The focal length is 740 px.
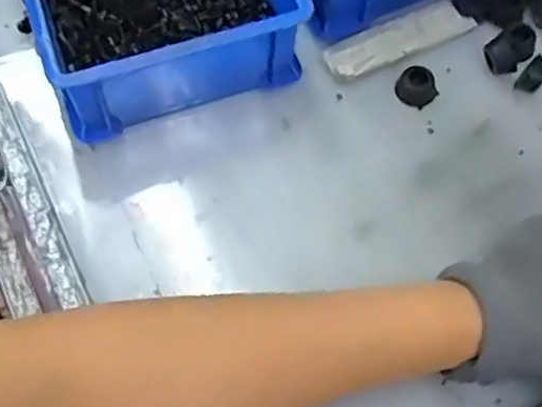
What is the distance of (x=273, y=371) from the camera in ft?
1.097

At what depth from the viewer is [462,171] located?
0.438 meters

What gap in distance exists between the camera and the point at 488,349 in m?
0.340

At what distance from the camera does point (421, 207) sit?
0.426 metres

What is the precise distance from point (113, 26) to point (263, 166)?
120mm

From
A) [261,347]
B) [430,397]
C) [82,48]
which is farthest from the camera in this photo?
[82,48]

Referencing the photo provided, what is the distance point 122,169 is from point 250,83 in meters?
0.093

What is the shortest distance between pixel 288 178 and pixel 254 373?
0.137 meters

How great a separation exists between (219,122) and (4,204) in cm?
13.1

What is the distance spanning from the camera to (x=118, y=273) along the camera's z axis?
1.318 ft

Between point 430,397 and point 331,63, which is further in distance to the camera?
point 331,63

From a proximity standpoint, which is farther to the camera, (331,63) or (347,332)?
(331,63)

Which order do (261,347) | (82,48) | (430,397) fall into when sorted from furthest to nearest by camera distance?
(82,48)
(430,397)
(261,347)

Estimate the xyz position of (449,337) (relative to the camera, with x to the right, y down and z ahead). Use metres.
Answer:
(0.080, 0.061, 0.330)

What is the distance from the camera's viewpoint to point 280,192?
429 mm

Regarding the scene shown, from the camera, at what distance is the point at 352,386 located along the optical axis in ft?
1.133

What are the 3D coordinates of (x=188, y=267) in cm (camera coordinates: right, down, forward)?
(-4.5, 3.6, 40.5)

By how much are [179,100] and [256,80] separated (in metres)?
0.049

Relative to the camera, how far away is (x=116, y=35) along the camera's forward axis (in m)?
0.435

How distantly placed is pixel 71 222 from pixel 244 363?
14.5 centimetres

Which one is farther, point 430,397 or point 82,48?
point 82,48

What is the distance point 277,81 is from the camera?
0.453 meters

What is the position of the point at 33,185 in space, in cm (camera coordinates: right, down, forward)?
(-13.5, -1.0, 42.2)
